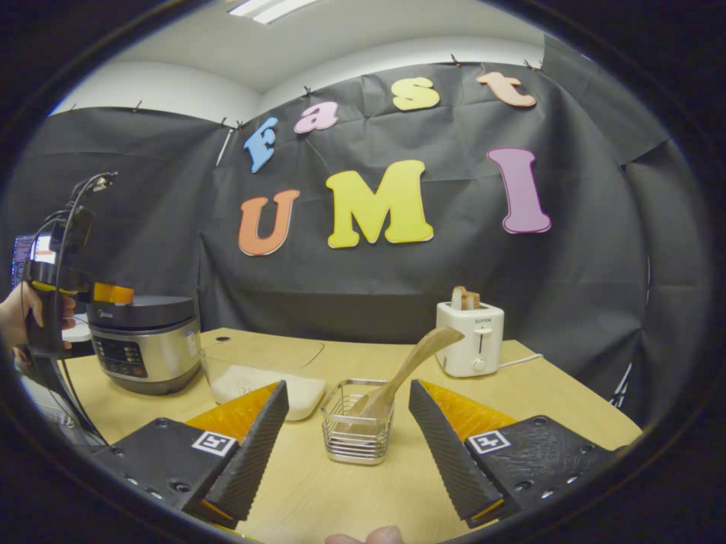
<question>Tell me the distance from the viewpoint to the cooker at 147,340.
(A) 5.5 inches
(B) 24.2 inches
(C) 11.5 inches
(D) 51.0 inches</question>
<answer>(C)</answer>
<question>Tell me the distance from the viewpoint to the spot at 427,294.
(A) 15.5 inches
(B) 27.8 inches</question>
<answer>(B)</answer>
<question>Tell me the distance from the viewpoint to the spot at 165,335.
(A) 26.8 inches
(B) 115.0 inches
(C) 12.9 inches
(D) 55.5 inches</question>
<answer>(C)</answer>
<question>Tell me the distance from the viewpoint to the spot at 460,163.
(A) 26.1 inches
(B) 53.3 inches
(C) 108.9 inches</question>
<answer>(A)</answer>
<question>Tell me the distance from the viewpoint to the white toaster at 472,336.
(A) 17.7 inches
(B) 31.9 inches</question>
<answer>(A)</answer>
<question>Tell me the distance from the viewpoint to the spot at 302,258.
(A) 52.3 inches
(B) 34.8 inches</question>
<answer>(B)</answer>
